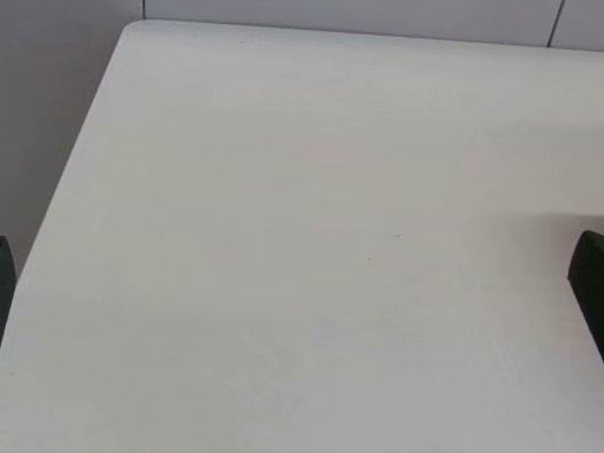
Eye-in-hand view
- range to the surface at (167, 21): 73.3 centimeters
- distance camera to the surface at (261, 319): 41.2 centimeters
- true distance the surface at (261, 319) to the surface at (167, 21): 42.2 centimeters
